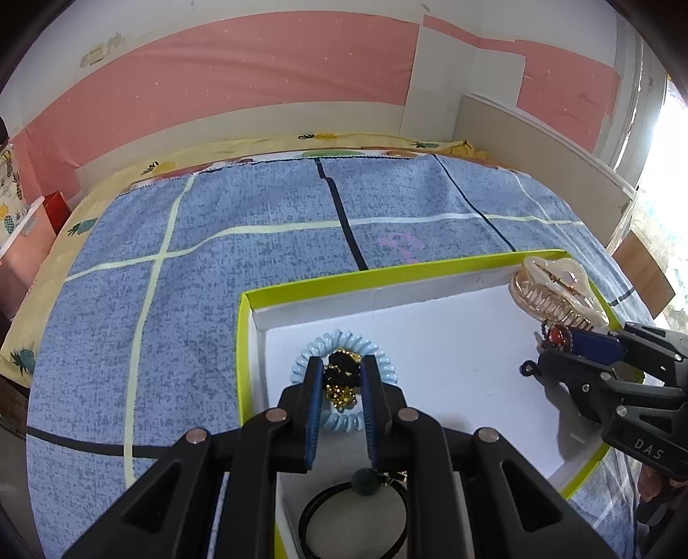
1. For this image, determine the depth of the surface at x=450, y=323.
0.16 m
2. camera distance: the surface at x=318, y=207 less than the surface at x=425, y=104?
yes
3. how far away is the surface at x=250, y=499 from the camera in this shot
0.04 m
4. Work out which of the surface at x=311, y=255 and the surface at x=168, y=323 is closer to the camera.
the surface at x=168, y=323
